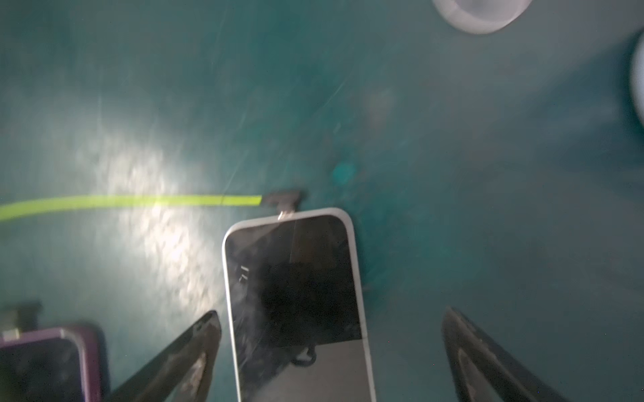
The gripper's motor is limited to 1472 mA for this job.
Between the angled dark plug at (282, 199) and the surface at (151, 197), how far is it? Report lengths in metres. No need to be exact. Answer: about 0.08 m
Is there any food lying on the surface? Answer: No, there is no food in view.
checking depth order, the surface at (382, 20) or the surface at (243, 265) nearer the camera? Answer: the surface at (243, 265)
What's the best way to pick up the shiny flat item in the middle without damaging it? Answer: Grip its edges gently.
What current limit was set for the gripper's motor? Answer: The gripper's motor is limited to 1472 mA.
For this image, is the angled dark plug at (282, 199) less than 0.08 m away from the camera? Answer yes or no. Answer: no
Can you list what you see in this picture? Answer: There is a phone-like device with a dark screen, a yellow-green cable with a dark plug, part of a second device with a pinkish edge, some pale rounded objects, two dark gripper fingers and a teal surface.
